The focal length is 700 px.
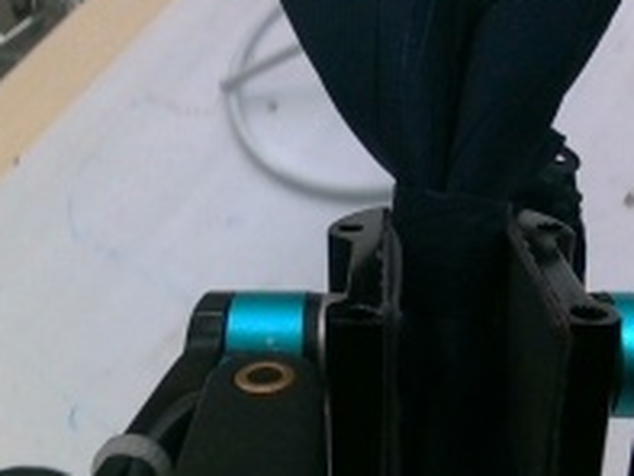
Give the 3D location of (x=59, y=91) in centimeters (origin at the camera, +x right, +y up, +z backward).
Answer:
(-13.3, 7.7, -37.6)

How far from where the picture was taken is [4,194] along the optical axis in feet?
1.07

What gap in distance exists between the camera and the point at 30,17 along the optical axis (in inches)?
49.82

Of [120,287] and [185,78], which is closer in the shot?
[120,287]

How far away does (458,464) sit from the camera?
9.1 centimetres

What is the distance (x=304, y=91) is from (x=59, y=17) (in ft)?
3.59

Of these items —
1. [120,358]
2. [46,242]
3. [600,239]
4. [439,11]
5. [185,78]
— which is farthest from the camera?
[185,78]

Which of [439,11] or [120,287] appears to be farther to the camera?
[120,287]

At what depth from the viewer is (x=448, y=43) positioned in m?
0.08

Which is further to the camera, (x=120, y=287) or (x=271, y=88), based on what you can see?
(x=271, y=88)

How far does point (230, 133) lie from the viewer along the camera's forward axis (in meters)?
0.31

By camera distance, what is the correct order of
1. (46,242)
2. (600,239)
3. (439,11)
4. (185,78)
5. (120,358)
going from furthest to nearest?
(185,78) → (46,242) → (120,358) → (600,239) → (439,11)

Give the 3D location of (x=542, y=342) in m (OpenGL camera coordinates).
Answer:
(0.026, -0.012, -0.078)

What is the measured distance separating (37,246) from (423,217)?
0.844 ft

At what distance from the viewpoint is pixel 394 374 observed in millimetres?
80

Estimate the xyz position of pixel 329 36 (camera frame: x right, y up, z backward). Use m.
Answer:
(0.002, 0.024, -0.082)

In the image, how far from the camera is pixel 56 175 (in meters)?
0.32

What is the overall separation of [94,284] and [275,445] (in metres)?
0.24

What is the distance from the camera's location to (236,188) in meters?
0.29

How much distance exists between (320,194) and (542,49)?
209 millimetres

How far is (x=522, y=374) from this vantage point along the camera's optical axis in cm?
8.5

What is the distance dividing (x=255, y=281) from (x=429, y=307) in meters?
0.18

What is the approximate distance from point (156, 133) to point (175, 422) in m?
0.26
